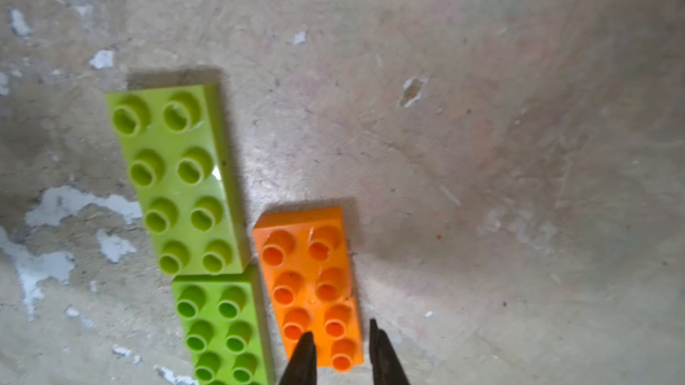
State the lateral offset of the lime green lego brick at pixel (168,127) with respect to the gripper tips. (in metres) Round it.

About 0.05 m to the left.

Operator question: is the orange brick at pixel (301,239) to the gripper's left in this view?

Yes.

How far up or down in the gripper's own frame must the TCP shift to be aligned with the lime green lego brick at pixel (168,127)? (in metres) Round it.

Shift 0.06 m up.

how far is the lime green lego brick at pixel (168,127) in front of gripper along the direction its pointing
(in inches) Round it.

Around 1 in forward.

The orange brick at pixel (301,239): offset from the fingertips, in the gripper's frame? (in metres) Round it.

Move 0.01 m to the left, 0.02 m up and 0.02 m forward.

